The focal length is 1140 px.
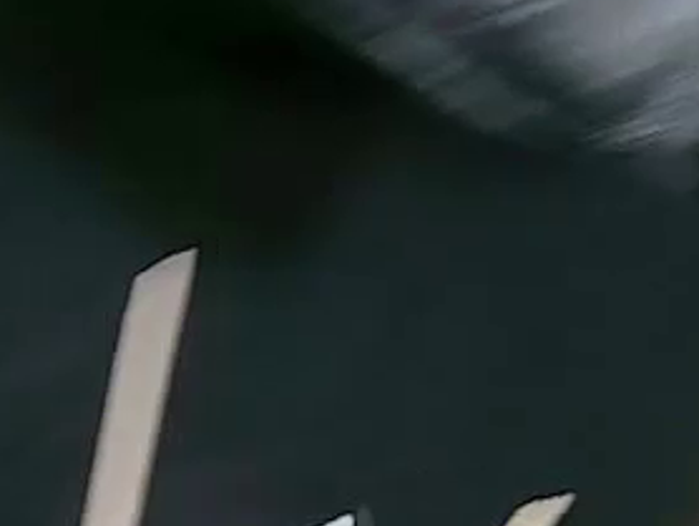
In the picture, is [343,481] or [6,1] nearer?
[343,481]

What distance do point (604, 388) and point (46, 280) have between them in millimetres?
207

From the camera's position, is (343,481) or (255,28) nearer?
(343,481)

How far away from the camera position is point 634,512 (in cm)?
38.1

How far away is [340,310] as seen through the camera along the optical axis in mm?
426

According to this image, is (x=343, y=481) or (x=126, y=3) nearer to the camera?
(x=343, y=481)

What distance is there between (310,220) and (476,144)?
0.09 metres

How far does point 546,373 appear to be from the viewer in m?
0.41

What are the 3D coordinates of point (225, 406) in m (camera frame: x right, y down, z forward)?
(-0.043, 0.049, 0.394)

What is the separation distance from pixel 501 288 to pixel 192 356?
121 mm

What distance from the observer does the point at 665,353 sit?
42.6 centimetres

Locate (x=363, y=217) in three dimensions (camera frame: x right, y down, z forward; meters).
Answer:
(0.006, -0.018, 0.456)

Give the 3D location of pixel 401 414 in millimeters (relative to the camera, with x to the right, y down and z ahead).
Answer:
(18, 53, 399)

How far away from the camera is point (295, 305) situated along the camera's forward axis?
0.42 meters

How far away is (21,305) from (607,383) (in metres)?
0.21

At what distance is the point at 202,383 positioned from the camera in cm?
40.0

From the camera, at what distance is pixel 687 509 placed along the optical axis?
38.4cm

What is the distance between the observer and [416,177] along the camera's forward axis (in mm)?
473

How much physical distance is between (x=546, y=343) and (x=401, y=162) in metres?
0.10

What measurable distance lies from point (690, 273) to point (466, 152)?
0.11m

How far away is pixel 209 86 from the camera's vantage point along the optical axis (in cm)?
49.4
